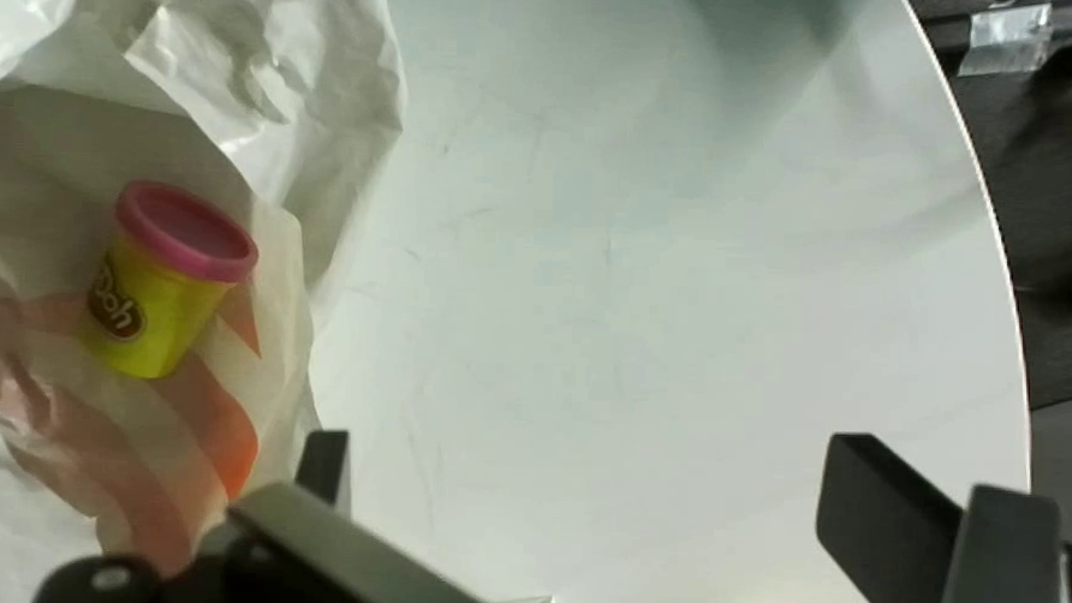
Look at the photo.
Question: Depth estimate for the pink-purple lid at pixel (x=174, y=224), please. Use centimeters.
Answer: 32.0

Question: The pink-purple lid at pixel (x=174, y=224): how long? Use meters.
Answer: 0.053

